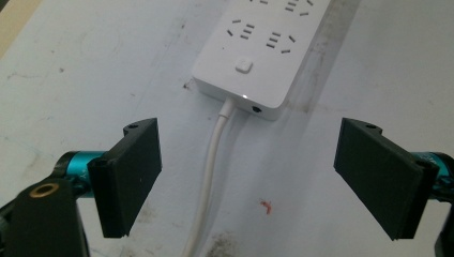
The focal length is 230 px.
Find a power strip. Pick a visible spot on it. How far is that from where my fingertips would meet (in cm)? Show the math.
Where the fingertips would meet: at (246, 143), depth ~ 11.4 cm
Power strip: at (250, 61), depth ~ 19.7 cm
Ahead = object depth - fingertip depth = 19.7 - 11.4 = 8.3 cm
Right of the fingertips ~ 1.0 cm
Down from the fingertips ~ -6.4 cm
Total distance = sqrt(ahead**2 + right**2 + down**2) = sqrt(8.3**2 + 1.0**2 + (-6.4)**2) = 10.5 cm
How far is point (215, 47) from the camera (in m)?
0.209
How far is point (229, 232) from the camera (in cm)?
18.9
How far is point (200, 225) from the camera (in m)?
0.191
